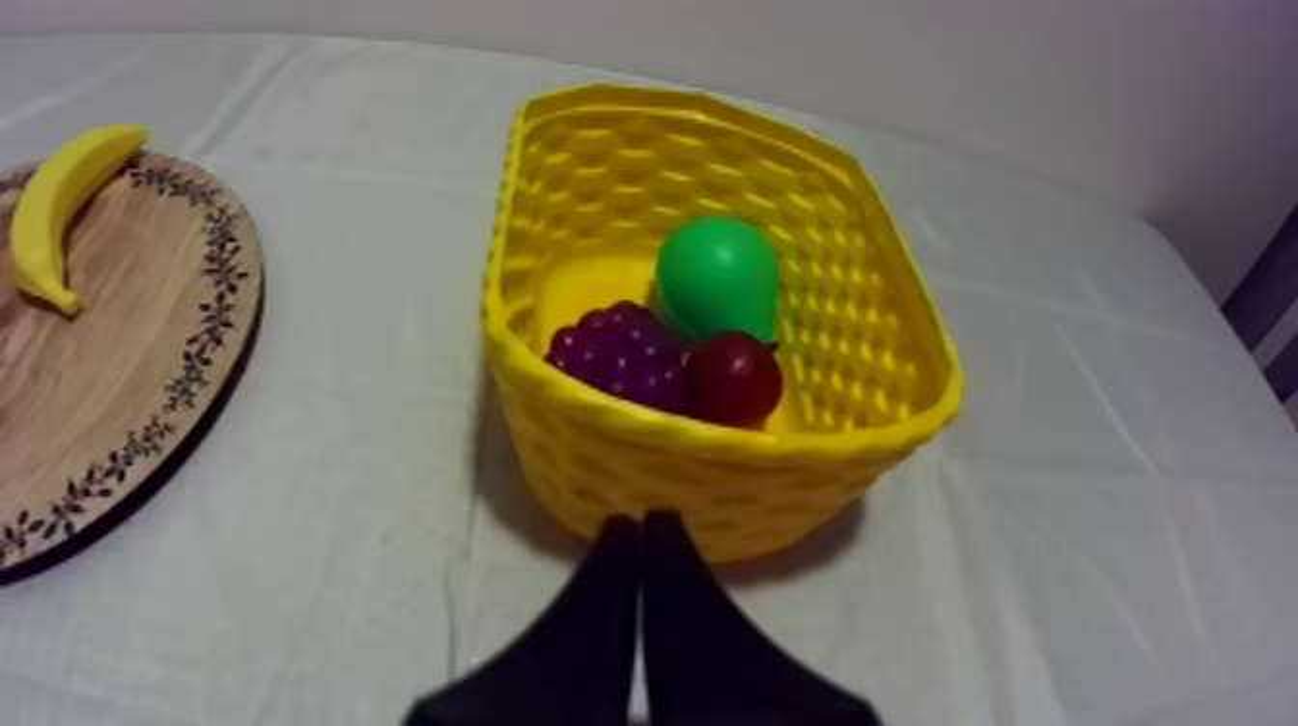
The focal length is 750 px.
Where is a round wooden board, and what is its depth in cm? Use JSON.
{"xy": [114, 373], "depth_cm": 28.5}
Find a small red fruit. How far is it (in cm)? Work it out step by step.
Location: (733, 369)
Edges: (686, 379), (781, 379)
Size in the image = 781 - 686 = 95 px
Actual size ≈ 4.4 cm
Distance = focal length · actual size / size in the image = 750 · 4.4 / 95 = 34.7 cm
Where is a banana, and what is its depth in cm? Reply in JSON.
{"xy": [74, 172], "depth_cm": 32.5}
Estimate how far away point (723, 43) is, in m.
0.60
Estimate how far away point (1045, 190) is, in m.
0.69
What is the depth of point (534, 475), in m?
0.28
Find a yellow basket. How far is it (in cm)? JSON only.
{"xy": [638, 159], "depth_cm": 39.2}
